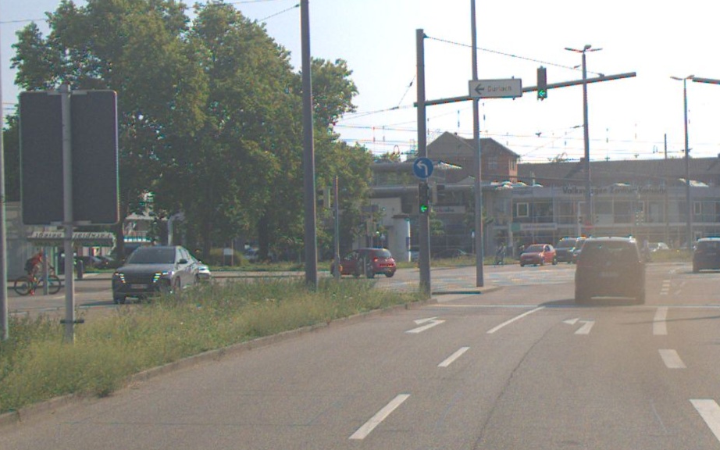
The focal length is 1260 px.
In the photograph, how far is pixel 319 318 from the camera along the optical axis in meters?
22.3

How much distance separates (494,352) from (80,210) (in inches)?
235

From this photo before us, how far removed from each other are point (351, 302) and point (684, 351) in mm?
8305

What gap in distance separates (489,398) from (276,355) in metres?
5.45

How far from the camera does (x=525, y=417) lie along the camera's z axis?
11.3 metres

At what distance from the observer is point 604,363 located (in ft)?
53.8

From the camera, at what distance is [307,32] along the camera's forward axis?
3007cm

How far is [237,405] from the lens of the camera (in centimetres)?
1232

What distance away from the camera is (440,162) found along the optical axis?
3566cm

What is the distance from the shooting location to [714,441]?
9.60 m

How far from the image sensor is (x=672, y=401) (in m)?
12.3

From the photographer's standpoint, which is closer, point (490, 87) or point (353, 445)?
point (353, 445)

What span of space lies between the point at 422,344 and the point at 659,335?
14.4 feet

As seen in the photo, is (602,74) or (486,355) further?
(602,74)

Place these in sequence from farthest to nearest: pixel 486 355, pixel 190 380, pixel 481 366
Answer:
1. pixel 486 355
2. pixel 481 366
3. pixel 190 380

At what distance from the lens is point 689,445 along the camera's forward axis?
956 centimetres

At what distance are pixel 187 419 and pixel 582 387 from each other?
4.46 m

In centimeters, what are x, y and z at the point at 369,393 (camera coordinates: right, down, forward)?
(11, 168, 1328)

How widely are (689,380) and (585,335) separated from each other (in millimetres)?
7090

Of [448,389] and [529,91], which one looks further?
[529,91]

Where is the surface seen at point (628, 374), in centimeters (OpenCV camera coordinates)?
(322, 172, 1488)

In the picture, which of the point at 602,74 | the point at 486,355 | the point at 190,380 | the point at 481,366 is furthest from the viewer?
the point at 602,74

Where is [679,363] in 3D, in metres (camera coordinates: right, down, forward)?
(4.16, 1.72, 16.07)
